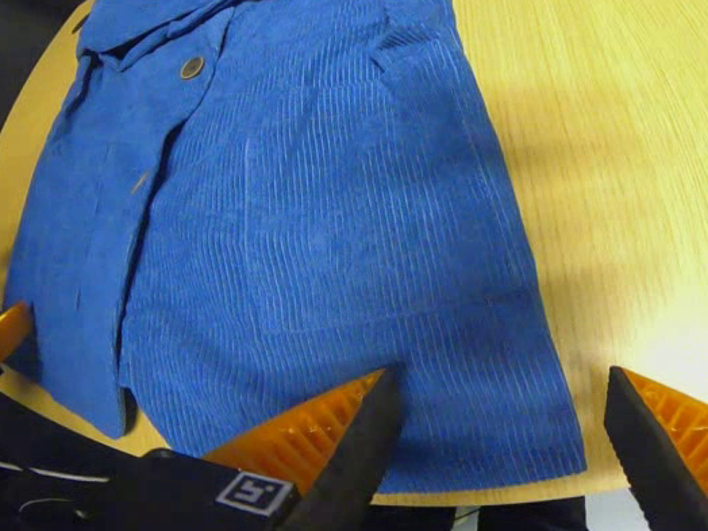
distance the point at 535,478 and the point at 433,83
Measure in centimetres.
20.2 centimetres
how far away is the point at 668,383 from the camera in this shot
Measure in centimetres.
12.9 centimetres
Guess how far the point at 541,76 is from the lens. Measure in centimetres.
18.2 centimetres
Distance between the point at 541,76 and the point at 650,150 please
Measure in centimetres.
7.1 centimetres
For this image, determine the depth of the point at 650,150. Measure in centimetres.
15.2 centimetres
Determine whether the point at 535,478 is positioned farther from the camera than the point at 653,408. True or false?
true
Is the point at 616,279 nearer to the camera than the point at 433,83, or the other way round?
the point at 616,279
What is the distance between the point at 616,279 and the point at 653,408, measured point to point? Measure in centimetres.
6.7 centimetres
